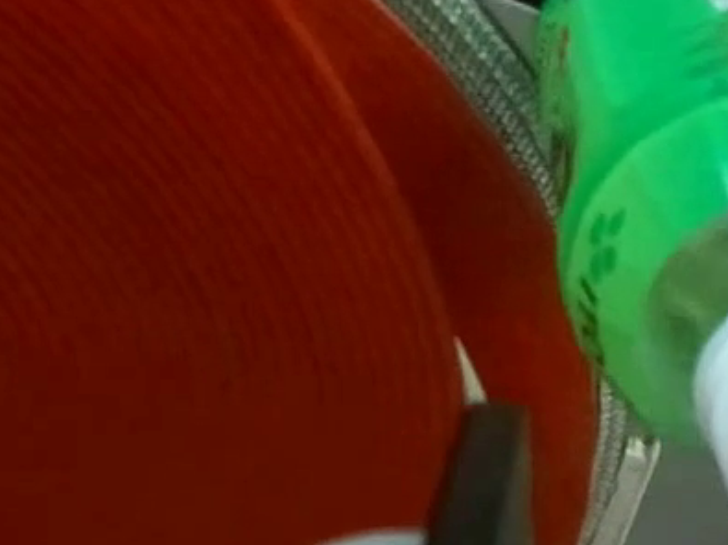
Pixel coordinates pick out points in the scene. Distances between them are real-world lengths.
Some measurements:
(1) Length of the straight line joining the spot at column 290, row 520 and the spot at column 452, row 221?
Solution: Roughly 9.2 cm
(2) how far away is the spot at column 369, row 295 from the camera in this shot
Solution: Roughly 31.1 cm
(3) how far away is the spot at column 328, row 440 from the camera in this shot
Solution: Roughly 34.8 cm
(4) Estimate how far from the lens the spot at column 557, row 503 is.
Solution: Roughly 42.4 cm
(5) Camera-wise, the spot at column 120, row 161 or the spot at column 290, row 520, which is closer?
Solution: The spot at column 120, row 161
